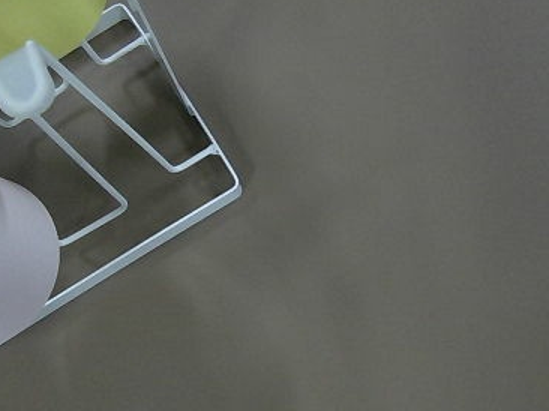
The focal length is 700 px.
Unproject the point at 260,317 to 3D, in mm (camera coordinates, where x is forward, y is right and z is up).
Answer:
(359, -7, -58)

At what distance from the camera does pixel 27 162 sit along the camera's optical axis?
393 mm

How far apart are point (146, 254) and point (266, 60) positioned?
128 mm

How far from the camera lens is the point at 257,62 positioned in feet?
1.312

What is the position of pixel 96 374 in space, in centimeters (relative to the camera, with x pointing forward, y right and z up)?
(35.7, -9.2, -8.8)

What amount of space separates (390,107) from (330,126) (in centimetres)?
3.4

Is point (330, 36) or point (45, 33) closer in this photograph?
point (45, 33)

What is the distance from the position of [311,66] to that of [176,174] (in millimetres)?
97

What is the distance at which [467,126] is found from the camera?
379mm

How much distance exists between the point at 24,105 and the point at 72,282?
16.5 cm

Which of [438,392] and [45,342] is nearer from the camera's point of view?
[438,392]

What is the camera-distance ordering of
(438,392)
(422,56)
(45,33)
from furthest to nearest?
(422,56) > (438,392) > (45,33)

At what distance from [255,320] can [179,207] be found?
0.243ft

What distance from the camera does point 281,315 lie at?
0.358m

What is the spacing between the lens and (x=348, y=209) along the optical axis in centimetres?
37.1

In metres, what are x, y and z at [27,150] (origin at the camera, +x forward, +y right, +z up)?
(0.394, -0.138, 0.030)

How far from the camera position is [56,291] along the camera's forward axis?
1.215ft

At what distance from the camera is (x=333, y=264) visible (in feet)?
1.192

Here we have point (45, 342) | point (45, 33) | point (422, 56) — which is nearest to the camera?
point (45, 33)

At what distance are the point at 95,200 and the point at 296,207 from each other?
110 mm

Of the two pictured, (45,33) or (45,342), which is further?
(45,342)

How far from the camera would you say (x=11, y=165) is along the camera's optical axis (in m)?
0.393

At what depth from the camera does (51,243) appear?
286 millimetres
